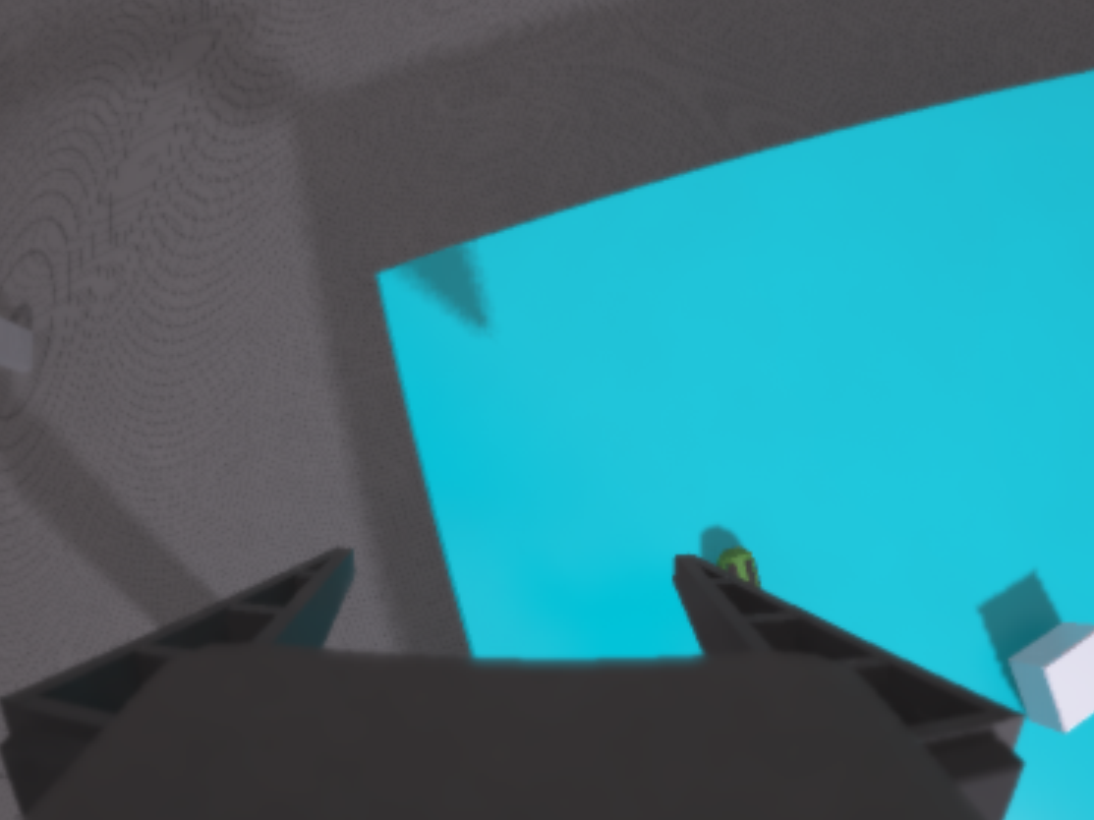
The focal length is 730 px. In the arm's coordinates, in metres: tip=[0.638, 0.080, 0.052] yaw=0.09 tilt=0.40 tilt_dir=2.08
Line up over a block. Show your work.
Block: at (1065, 676)
Spot straight below the gripper: (567, 565)
Error right in the image ≈ 0.172 m
Error up in the image ≈ -0.048 m
Image right, in the arm's axes = (cos(yaw), sin(yaw)) = (cos(0.09), sin(0.09)) = (0.996, 0.090)
Image up, in the arm's axes = (-sin(yaw), cos(yaw)) = (-0.090, 0.996)
Move = error right * image right + error up * image up = 0.172 * (0.996, 0.090) + (-0.048) * (-0.090, 0.996) = (0.176, -0.032) m
Target = tip + move = (0.638, 0.080) + (0.176, -0.032) = (0.814, 0.048) m
Length of the move = sqrt(0.176^2 + (-0.032)^2) = 0.179 m
Already lined up (within 0.02 m)? 0.179 >= 0.02, so no
